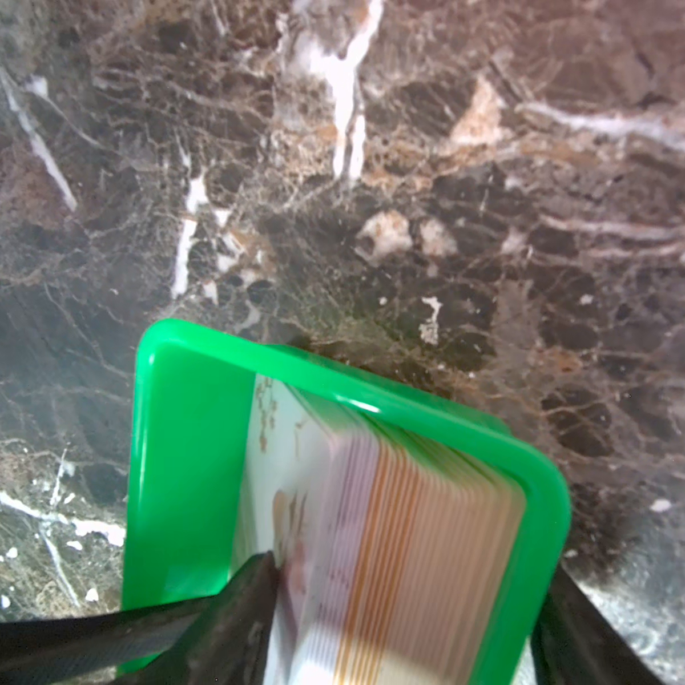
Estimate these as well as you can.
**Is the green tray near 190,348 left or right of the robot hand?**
left

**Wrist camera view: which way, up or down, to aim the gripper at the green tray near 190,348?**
up

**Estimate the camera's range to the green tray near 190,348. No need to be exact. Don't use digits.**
eight centimetres

